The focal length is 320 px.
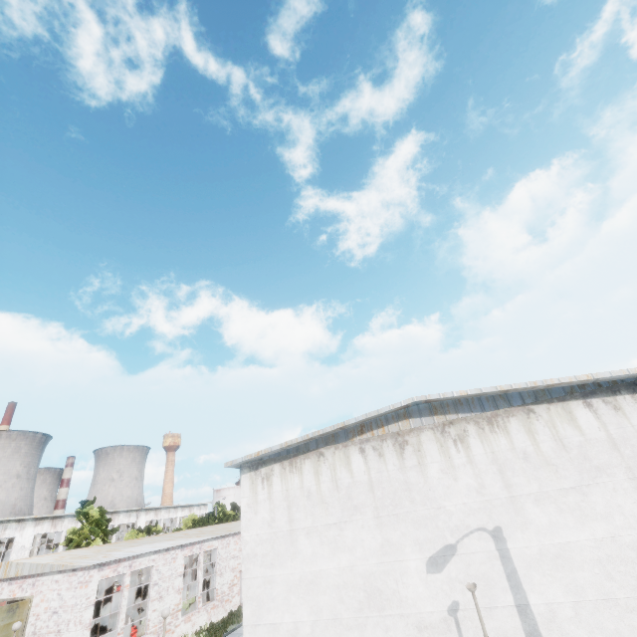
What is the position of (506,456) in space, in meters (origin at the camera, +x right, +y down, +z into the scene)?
(6.48, 4.76, 10.99)

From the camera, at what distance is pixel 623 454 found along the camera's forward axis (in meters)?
9.96

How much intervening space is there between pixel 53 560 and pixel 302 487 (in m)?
15.9

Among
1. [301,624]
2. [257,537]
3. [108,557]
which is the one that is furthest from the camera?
[108,557]

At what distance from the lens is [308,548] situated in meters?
11.9

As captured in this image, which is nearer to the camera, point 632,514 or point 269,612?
point 632,514

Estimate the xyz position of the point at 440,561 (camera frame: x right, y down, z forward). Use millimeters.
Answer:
(3984, 7951, 10406)

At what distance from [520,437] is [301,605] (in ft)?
31.8

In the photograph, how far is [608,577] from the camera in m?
8.97

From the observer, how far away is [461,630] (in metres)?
9.55

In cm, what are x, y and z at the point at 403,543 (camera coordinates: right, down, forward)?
(293, 775, 1095)

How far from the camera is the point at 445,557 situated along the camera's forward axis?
1041 cm

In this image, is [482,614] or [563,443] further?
[563,443]

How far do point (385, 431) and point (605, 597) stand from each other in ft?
24.0

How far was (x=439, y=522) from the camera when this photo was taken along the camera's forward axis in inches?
428

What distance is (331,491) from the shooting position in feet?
40.9

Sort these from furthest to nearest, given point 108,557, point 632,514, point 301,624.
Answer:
point 108,557 → point 301,624 → point 632,514

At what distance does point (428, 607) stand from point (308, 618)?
4141 millimetres

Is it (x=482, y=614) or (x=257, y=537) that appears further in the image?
(x=257, y=537)

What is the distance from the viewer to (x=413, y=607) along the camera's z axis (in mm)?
10156

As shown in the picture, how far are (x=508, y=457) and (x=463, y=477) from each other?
5.45 ft

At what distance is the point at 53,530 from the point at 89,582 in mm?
39854

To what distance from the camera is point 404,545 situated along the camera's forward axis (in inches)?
430
